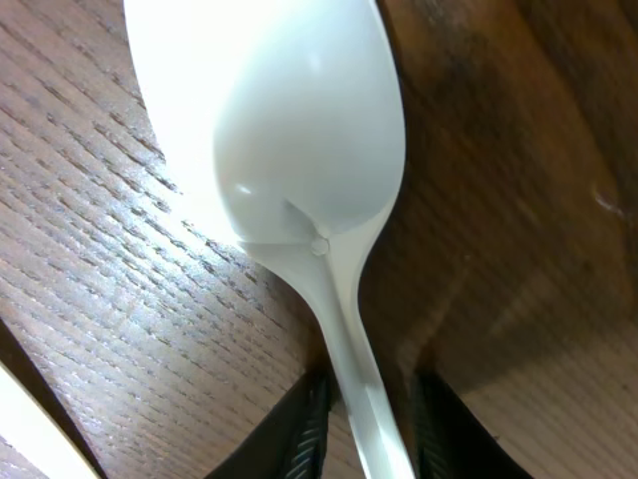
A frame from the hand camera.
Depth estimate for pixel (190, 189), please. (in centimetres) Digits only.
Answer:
7.4
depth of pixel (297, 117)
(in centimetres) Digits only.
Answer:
6.6
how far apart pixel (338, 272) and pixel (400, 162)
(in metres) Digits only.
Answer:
0.023
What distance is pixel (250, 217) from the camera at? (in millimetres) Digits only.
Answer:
75
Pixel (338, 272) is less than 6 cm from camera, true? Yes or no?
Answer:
no
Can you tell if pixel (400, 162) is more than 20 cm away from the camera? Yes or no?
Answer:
no
